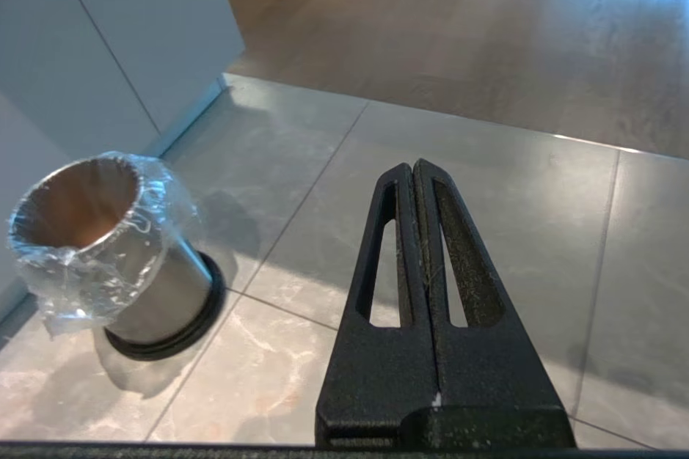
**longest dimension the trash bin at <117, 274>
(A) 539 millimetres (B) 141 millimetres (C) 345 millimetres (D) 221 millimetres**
(C)

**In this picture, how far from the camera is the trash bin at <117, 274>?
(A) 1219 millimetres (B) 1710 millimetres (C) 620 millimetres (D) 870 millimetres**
(C)

